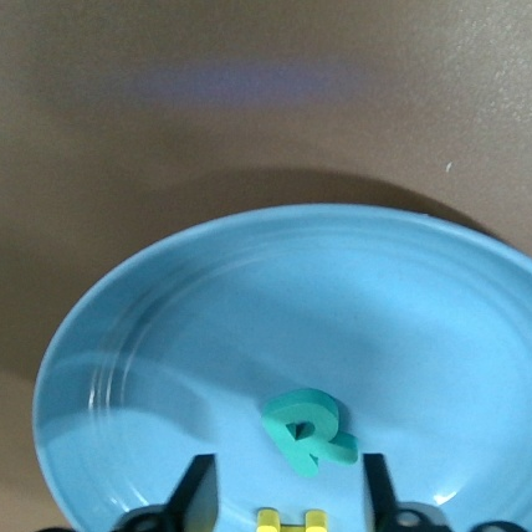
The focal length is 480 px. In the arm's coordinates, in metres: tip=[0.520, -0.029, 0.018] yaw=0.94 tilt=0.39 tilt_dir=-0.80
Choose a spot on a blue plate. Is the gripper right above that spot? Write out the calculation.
Blue plate: pixel (517, 373)
Going straight down, the gripper lands at: (292, 455)
Error right in the picture: about 0.076 m
Error up in the picture: about 0.033 m
Picture right, in the arm's axes = (cos(yaw), sin(yaw)) = (cos(0.94), sin(0.94)) = (0.590, 0.808)
Picture up, in the arm's axes = (-sin(yaw), cos(yaw)) = (-0.808, 0.590)
Move = error right * picture right + error up * picture up = 0.076 * (0.590, 0.808) + 0.033 * (-0.808, 0.590) = (0.018, 0.081) m
Target = tip + move = (0.520, -0.029) + (0.018, 0.081) = (0.538, 0.052) m
Length of the move = sqrt(0.018^2 + 0.081^2) = 0.083 m
Lined up (within 0.02 m)? 0.083 >= 0.02, so no
